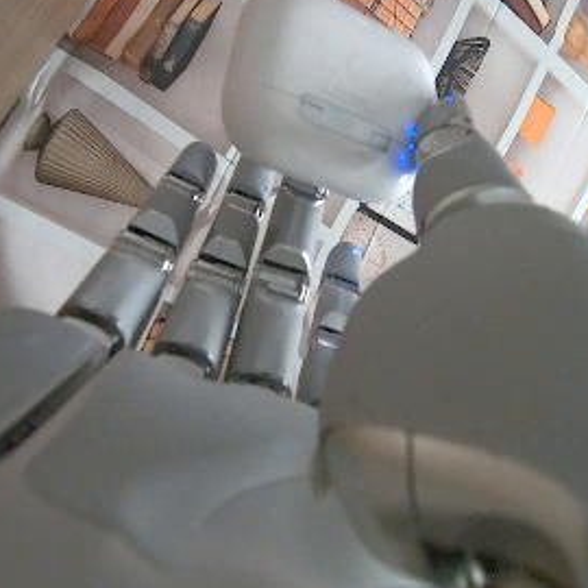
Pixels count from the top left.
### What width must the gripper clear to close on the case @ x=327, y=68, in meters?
It's about 0.050 meters across.

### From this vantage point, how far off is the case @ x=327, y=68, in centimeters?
12.1 centimeters from the camera.

